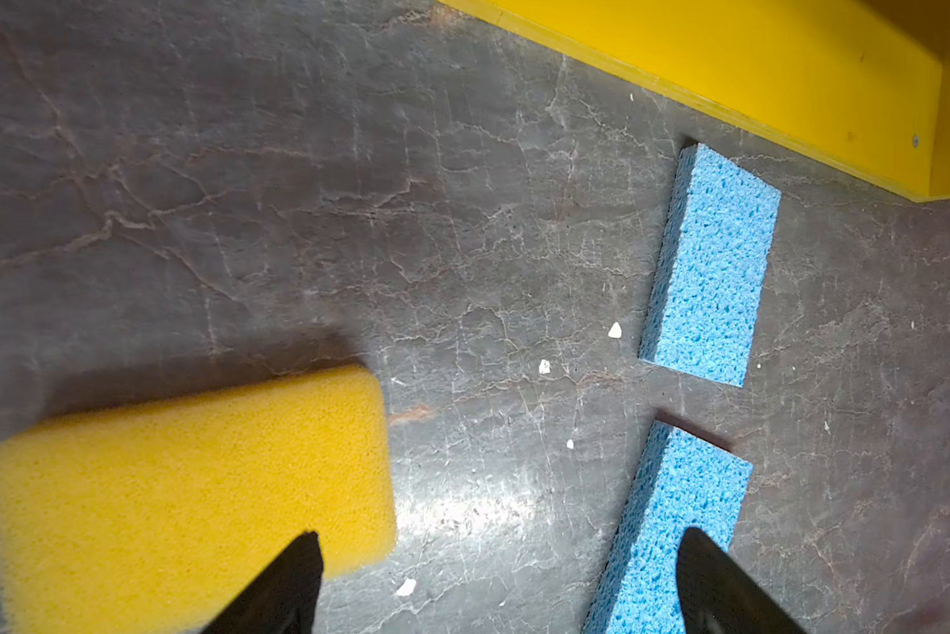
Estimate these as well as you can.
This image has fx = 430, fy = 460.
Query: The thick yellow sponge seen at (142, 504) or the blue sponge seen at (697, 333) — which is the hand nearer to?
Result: the thick yellow sponge
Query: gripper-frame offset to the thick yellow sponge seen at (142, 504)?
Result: left 0.110 m; down 0.025 m; forward 0.035 m
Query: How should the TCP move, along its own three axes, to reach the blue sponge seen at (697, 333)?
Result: right 0.117 m; down 0.036 m; forward 0.153 m
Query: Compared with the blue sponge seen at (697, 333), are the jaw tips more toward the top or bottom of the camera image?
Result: bottom
